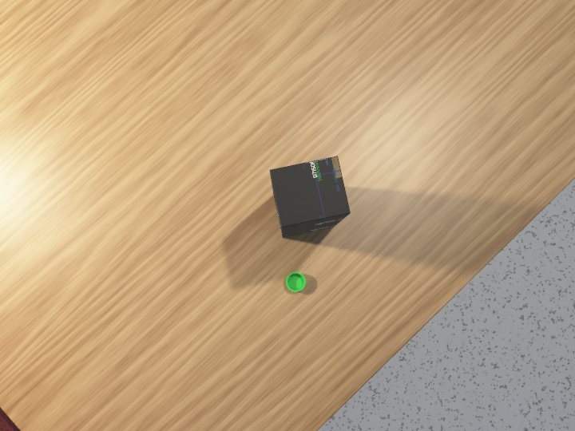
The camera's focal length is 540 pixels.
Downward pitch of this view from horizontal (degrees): 84°
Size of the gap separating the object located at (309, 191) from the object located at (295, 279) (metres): 0.059 m
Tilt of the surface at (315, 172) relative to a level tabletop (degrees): 0°
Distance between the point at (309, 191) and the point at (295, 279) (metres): 0.256 m
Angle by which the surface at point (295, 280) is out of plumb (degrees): 90°
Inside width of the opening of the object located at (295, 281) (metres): 0.027 m
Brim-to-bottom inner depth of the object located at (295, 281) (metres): 0.011 m
